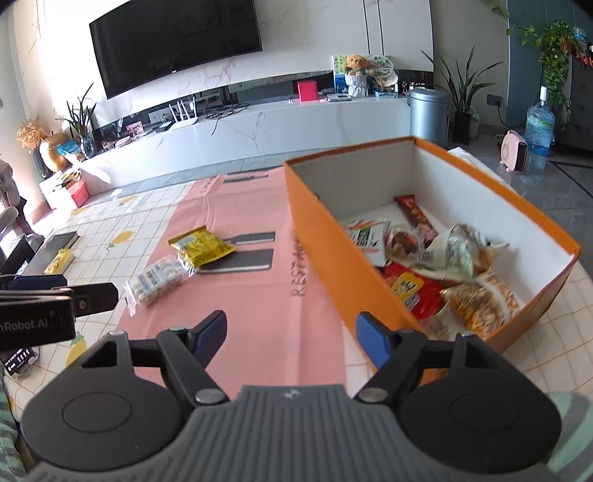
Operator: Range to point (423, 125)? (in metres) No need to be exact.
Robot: 1.4 meters
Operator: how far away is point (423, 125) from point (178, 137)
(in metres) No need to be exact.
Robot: 1.6 meters
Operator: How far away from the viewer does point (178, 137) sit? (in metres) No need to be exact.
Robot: 1.6 meters
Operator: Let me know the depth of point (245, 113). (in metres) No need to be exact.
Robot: 1.6 meters
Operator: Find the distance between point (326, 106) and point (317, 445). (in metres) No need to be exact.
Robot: 1.8 meters
